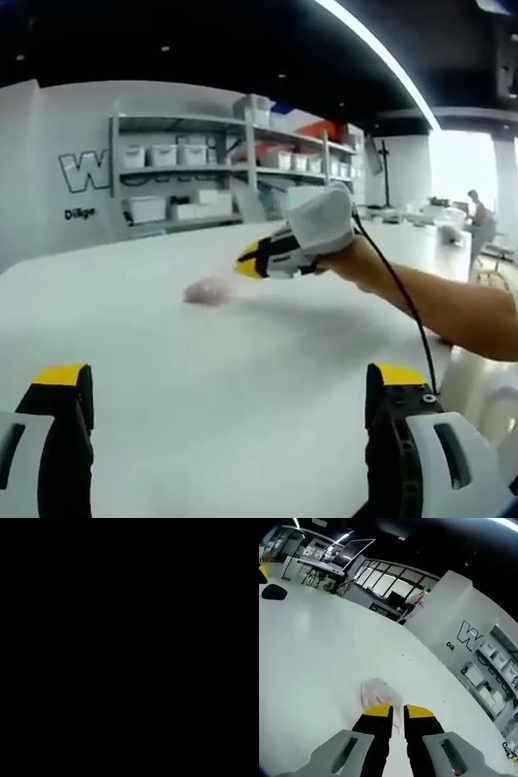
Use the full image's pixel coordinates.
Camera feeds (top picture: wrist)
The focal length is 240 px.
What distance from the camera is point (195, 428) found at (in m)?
0.151

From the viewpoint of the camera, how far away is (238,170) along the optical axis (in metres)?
2.955

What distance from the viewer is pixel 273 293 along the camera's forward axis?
0.429 meters

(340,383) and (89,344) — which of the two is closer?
(340,383)

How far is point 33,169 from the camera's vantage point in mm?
1572

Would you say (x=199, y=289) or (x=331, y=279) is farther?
(x=331, y=279)

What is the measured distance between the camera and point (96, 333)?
0.884 ft

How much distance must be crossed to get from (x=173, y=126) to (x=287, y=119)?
2206 millimetres

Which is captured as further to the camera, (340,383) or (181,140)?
(181,140)

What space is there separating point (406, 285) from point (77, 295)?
572 millimetres

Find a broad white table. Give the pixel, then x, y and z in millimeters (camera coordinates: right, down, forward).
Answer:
(202, 388), at (-50, 122, 199)

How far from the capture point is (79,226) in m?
2.140

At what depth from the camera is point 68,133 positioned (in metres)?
1.785

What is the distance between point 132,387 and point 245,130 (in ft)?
10.837

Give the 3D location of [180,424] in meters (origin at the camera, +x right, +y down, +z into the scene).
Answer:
(-0.059, 0.134, 0.153)

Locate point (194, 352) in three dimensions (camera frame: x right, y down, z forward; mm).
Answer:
(-72, 107, 256)

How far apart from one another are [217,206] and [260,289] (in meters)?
2.398

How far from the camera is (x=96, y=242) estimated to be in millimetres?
2299
